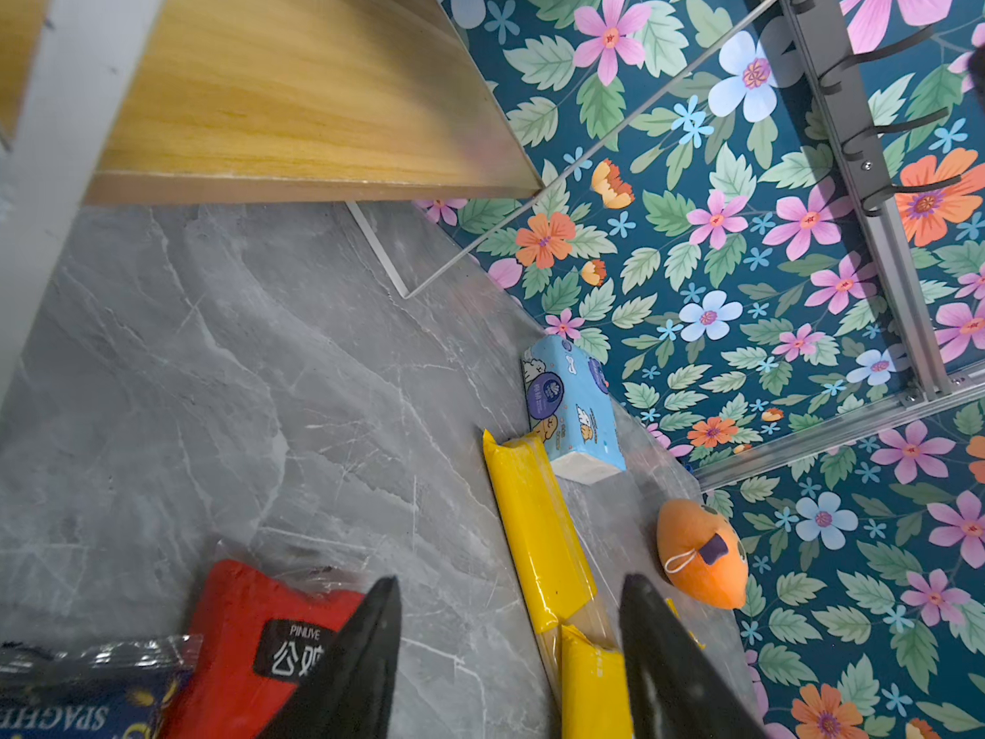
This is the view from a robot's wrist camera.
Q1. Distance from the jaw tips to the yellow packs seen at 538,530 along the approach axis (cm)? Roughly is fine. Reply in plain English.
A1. The fingertips would draw even with the yellow packs seen at 538,530 after a forward move of 21 cm.

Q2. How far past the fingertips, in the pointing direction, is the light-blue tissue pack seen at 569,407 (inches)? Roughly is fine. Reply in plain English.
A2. To be level with the light-blue tissue pack seen at 569,407, the gripper must still advance 12 in.

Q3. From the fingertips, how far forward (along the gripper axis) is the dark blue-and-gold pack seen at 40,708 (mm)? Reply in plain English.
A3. The gripper's remaining advance to be level with the dark blue-and-gold pack seen at 40,708 is 17 mm.

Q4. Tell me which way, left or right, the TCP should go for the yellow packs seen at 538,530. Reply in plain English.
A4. Relative to my fingers, the yellow packs seen at 538,530 is on my right.

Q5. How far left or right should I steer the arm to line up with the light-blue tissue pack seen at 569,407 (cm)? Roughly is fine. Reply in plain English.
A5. To be in line with the light-blue tissue pack seen at 569,407, the fingertips should slide 6 cm right.

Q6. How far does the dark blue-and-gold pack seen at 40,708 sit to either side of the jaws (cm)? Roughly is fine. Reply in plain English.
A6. The off-center distance of the dark blue-and-gold pack seen at 40,708 from the gripper centerline is 15 cm left.

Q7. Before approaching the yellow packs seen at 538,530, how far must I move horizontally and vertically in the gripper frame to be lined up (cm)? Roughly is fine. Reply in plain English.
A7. To line the gripper up with the yellow packs seen at 538,530 in its own frame, it should move 2 cm right and 21 cm down.

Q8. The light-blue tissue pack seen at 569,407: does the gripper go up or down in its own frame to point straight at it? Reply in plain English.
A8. To aim directly at the light-blue tissue pack seen at 569,407, the end effector must shift, in its own frame, down.

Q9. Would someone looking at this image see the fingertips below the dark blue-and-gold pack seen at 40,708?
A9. No.

